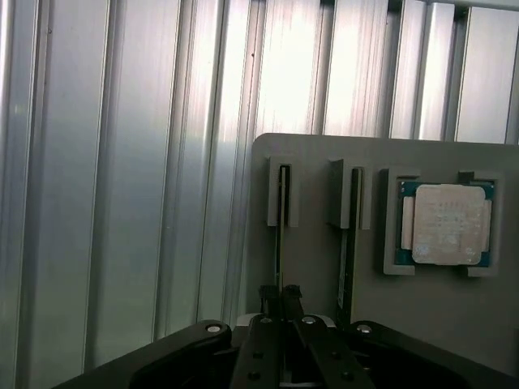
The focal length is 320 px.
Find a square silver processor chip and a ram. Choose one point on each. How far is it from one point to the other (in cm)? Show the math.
Square silver processor chip: at (447, 224), depth ≈ 17.0 cm
Ram: at (278, 223), depth ≈ 16.2 cm
Offset in the image plane ≈ 9.1 cm
Depth offset = 17.0 - 16.2 = 0.8 cm
Distance = √(offset in the image plane² + depth offset²) = √(9.1² + 0.8²) = 9.1 cm
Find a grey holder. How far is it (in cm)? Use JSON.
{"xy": [316, 153], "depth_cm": 18.0}
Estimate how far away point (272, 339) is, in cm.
9.3
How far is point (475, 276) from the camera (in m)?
0.185
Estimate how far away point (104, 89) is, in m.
0.183
